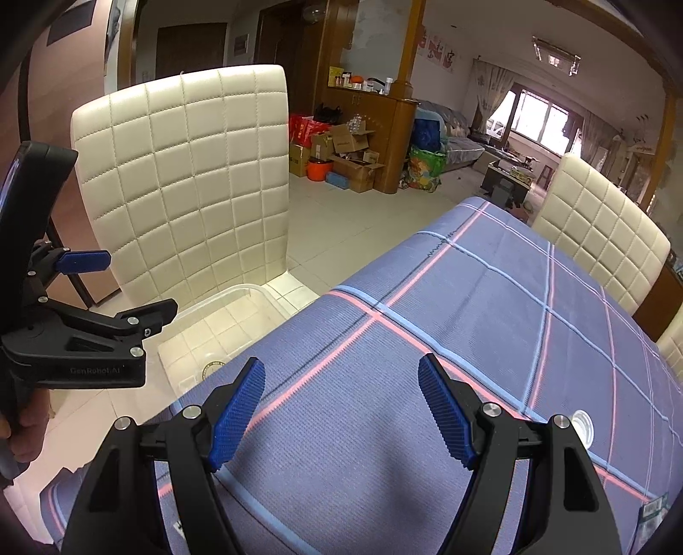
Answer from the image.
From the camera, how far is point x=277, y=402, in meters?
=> 0.152 meters.
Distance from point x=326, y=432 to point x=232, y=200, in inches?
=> 17.0 inches.
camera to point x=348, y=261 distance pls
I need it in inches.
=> 58.3 inches.
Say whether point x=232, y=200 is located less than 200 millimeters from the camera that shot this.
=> No.
